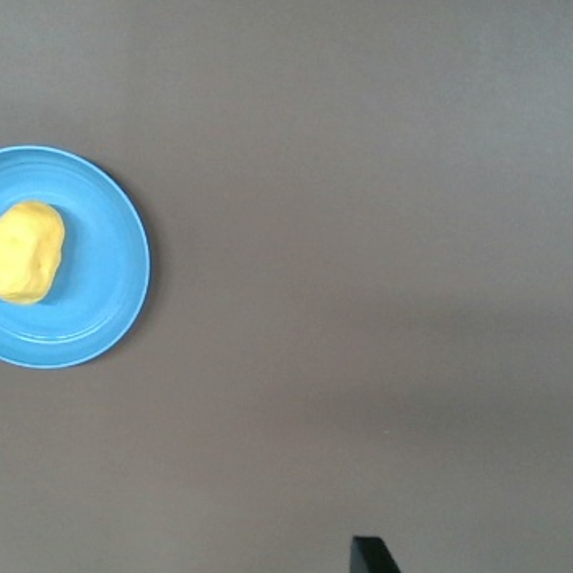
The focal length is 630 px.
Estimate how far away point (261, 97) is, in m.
0.534
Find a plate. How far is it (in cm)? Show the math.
Pixel: (90, 305)
Endpoints: (37, 147), (37, 367)
Apparent size = 367 - 147 = 220 px
Actual size: about 19.9 cm
Distance = focal length * actual size / apparent size = 630 * 19.9 / 220 = 57.0 cm
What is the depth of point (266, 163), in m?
0.549
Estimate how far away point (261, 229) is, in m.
0.565
